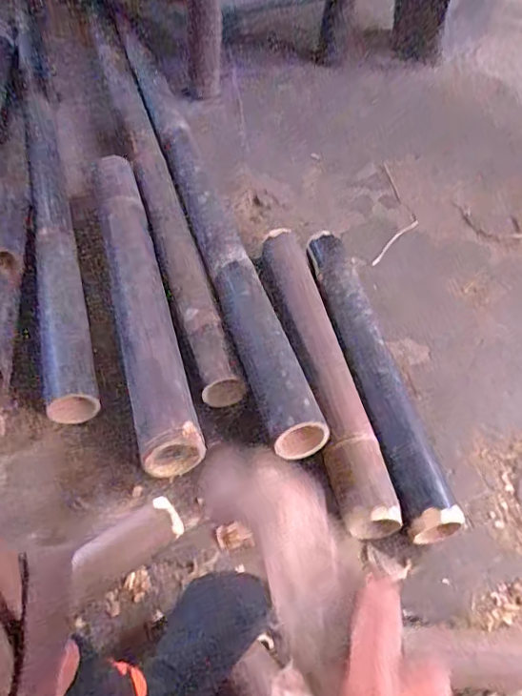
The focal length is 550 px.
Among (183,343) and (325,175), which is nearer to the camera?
(183,343)

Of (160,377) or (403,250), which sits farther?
(403,250)

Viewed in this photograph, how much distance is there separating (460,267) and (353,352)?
44.4 cm

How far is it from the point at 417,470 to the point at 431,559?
0.116 m

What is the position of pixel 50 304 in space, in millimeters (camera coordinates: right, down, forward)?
(-312, -64, 811)

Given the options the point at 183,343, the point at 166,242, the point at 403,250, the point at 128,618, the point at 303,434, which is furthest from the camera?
the point at 403,250

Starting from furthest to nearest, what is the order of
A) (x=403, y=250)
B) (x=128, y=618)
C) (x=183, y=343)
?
(x=403, y=250)
(x=183, y=343)
(x=128, y=618)

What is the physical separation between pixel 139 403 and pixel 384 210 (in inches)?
28.71

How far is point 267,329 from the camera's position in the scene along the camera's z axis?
30.94 inches

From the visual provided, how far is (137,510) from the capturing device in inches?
25.63

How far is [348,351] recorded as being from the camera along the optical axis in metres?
0.797

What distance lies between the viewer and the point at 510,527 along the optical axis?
70.1cm

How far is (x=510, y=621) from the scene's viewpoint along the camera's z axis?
62.3cm

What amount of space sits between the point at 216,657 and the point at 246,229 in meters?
0.849

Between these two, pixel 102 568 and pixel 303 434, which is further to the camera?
pixel 303 434

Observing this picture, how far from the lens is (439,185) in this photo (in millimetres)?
1235

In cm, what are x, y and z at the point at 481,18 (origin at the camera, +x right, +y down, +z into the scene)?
(58.7, -87.6, 145.4)

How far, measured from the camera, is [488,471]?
0.740 meters

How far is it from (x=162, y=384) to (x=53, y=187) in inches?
19.82

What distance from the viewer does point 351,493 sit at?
0.668 meters

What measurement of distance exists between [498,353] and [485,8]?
1065mm

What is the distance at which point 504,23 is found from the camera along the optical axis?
1.463 meters

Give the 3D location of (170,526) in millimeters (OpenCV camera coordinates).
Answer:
(-105, 208, 637)
